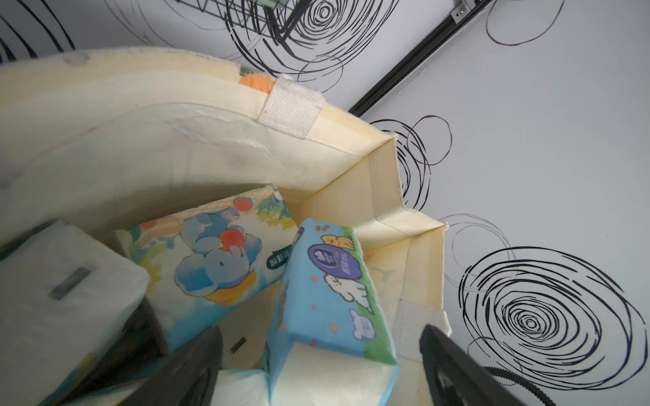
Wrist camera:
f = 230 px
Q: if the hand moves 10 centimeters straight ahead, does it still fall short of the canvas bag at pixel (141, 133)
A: No.
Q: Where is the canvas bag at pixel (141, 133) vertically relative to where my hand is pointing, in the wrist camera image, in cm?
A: Up by 6.7 centimeters.
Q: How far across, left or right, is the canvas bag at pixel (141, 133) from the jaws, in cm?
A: Left by 9.0 centimeters.
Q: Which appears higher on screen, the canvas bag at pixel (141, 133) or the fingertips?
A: The canvas bag at pixel (141, 133).
